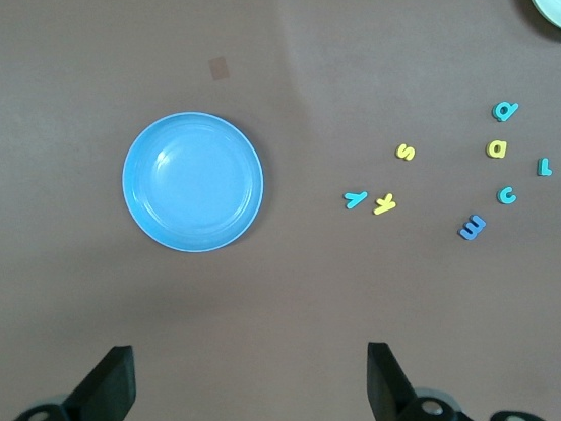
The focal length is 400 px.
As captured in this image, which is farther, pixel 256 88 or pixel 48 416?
pixel 256 88

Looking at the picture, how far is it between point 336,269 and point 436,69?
1.069ft

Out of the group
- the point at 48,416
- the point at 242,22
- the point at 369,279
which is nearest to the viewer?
the point at 48,416

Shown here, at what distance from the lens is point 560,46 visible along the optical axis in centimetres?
55.6

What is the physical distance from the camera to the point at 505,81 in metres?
0.563

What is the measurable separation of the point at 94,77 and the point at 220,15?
0.649 ft

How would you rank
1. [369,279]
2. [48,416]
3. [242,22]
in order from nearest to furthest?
[48,416], [242,22], [369,279]

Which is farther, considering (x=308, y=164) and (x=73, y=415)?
(x=308, y=164)

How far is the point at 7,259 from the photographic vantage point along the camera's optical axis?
0.589 metres

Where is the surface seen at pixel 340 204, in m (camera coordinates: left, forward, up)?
(-0.090, 0.588, 0.009)

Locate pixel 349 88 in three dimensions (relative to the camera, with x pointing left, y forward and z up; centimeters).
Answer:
(-9.8, 55.9, 17.4)

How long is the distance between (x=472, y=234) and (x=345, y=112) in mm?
266

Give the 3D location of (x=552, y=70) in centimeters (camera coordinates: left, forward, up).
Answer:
(-39.2, 56.1, 20.2)

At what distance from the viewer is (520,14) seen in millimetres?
547

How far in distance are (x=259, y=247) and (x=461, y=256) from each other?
1.020ft

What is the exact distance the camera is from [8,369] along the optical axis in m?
0.619

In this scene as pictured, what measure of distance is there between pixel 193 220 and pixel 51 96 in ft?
0.876

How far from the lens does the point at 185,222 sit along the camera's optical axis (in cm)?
57.8

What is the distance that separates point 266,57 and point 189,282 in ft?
1.148

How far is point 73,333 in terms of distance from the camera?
61.1 cm

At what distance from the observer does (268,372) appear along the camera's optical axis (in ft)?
2.070

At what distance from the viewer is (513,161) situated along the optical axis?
58.3cm

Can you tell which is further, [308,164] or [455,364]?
[455,364]
